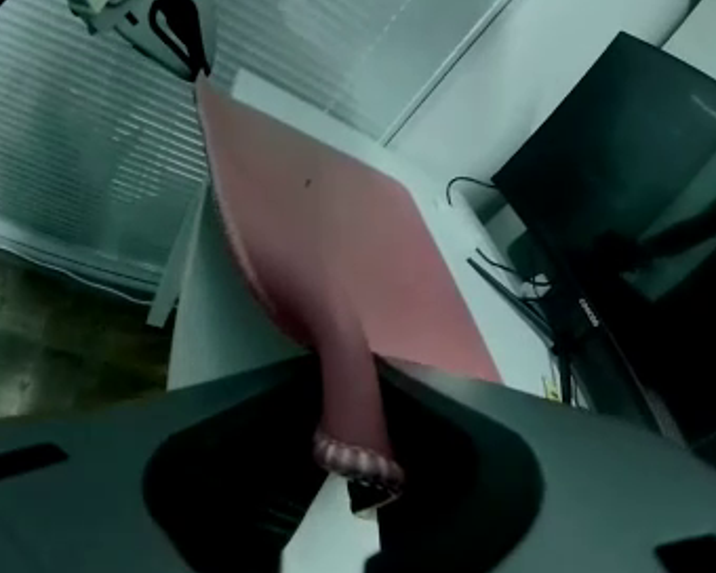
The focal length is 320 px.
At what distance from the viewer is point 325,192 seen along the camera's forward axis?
14.49 inches

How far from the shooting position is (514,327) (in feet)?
1.580

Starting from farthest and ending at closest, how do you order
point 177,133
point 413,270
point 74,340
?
point 74,340 > point 177,133 > point 413,270

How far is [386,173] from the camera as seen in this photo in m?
0.538

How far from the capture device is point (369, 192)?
0.445 metres

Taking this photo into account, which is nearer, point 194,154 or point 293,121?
point 293,121

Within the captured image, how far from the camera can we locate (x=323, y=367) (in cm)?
10.4

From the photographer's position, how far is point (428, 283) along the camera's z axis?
1.305 ft

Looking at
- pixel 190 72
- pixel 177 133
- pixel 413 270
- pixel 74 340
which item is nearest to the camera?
pixel 190 72

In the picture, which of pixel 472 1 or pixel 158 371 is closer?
pixel 472 1

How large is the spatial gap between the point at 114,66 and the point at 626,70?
3.052 ft

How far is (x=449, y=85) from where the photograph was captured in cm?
56.7

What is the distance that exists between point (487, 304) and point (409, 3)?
544mm

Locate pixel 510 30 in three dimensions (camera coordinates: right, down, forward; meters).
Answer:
(0.324, -0.508, 0.477)

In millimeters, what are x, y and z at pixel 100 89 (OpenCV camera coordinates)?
(-529, -362, 450)

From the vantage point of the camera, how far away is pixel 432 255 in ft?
1.493

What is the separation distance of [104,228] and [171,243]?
197 mm

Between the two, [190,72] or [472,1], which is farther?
[472,1]

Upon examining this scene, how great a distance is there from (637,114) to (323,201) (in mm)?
492

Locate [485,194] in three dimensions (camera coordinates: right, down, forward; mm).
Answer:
(387, -264, 890)

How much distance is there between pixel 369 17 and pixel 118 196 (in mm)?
730

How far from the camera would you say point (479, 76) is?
0.561 meters

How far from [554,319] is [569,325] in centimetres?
3.1
